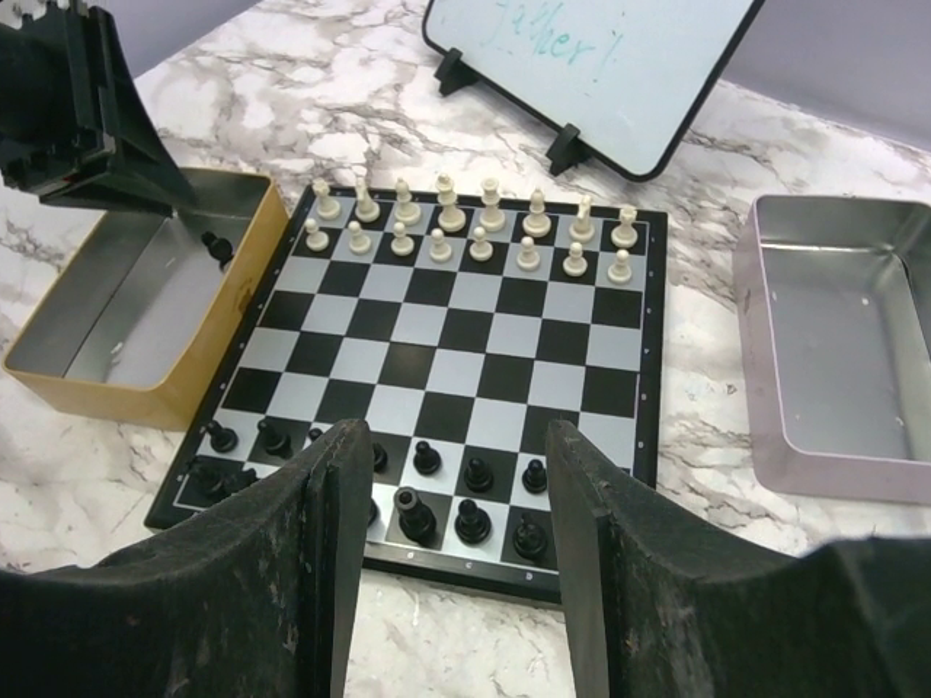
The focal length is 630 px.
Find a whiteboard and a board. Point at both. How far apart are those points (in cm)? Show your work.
Whiteboard: at (610, 64), depth ≈ 47.0 cm
Board: at (464, 349), depth ≈ 40.4 cm
Gap in the image plane ≈ 23.9 cm
Depth gap = 47.0 − 40.4 = 6.6 cm
Distance = √(gap in the image plane² + depth gap²) = √(23.9² + 6.6²) = 24.8 cm
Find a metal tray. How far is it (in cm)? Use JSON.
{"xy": [880, 415], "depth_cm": 37.6}
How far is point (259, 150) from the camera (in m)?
0.56
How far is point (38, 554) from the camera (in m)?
0.37
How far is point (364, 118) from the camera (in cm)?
57.4
